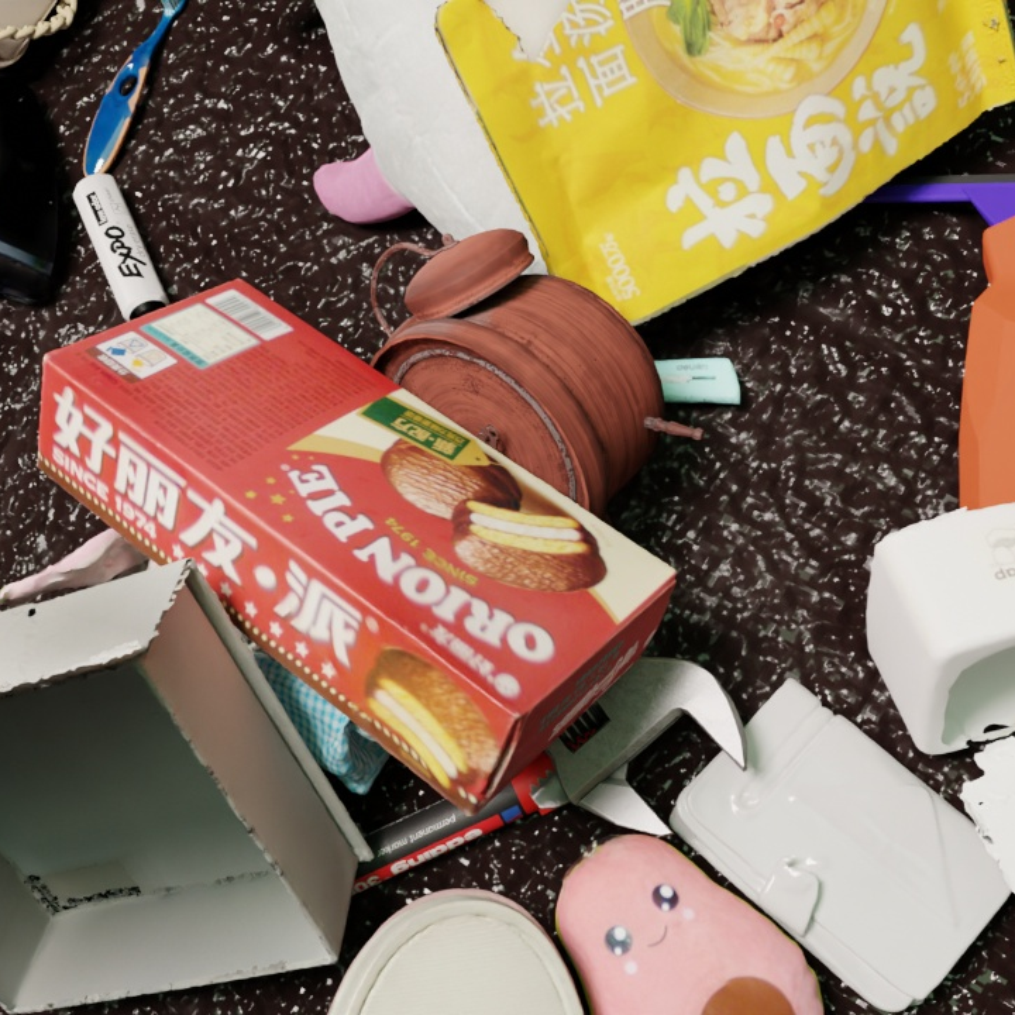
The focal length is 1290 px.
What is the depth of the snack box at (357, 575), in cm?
50.7
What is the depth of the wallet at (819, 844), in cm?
51.0
